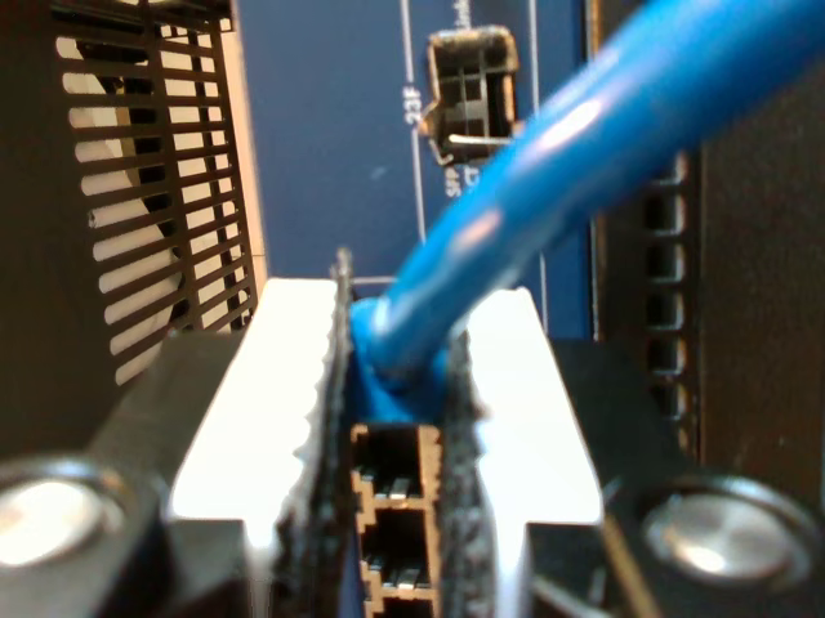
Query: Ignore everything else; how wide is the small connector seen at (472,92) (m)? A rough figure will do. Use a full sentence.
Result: The real-world width of the small connector seen at (472,92) is close to 0.01 m.
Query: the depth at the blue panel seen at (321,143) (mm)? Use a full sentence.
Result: From the lens, the blue panel seen at (321,143) is about 103 mm away.
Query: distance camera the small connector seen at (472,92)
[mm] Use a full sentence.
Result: In this image, the depth of the small connector seen at (472,92) is roughly 99 mm.
